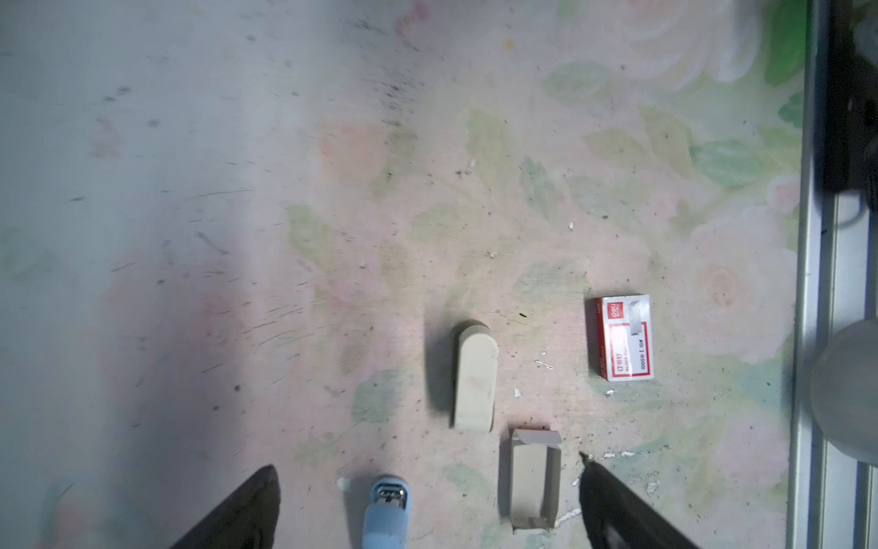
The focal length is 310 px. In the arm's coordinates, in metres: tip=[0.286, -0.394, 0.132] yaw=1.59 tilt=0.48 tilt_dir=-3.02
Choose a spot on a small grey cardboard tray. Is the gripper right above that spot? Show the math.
Small grey cardboard tray: pixel (535, 483)
Spot straight below the gripper: (433, 378)
Error right in the picture: about 0.070 m
Error up in the picture: about -0.066 m
Picture right, in the arm's axes = (cos(yaw), sin(yaw)) = (cos(1.59), sin(1.59)) = (-0.019, 1.000)
Picture up, in the arm's axes = (-sin(yaw), cos(yaw)) = (-1.000, -0.019)
Move = error right * picture right + error up * picture up = 0.070 * (-0.019, 1.000) + (-0.066) * (-1.000, -0.019) = (0.065, 0.071) m
New position = tip + move = (0.286, -0.394) + (0.065, 0.071) = (0.351, -0.323) m
Distance to move = sqrt(0.065^2 + 0.071^2) = 0.096 m
Lined up (within 0.02 m)? 0.096 >= 0.02, so no
